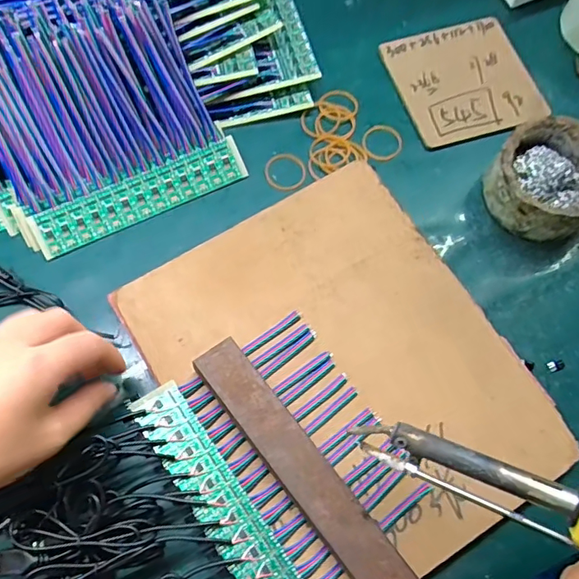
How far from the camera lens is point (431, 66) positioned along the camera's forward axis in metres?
0.485

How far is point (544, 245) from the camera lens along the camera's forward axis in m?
0.419

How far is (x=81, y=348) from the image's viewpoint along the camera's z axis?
0.880 feet

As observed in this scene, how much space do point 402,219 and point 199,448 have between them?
0.223 meters

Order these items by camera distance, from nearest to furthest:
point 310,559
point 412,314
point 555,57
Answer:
point 310,559 < point 412,314 < point 555,57

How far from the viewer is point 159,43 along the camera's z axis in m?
0.396

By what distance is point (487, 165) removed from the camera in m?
0.429

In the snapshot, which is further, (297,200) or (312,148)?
(312,148)

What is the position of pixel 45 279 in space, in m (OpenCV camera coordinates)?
(-0.176, -0.005, 0.357)

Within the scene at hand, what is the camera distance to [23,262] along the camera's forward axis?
1.193ft

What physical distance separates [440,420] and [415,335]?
0.197 ft

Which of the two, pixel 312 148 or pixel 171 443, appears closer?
pixel 171 443

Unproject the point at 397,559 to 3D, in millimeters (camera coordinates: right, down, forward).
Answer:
(61, 152, 268)

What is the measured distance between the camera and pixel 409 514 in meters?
0.297

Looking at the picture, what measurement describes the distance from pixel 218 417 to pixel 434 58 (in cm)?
37.1

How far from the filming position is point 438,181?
435 millimetres

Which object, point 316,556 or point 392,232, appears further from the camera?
point 392,232

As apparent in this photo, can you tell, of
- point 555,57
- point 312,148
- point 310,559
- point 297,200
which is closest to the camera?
point 310,559

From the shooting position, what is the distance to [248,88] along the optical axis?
1.436 ft

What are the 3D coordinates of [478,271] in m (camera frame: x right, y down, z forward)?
(0.142, -0.010, 0.400)

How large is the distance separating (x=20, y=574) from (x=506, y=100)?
0.510 metres

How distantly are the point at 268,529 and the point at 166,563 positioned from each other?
0.226ft

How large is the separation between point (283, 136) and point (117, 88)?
0.132 m
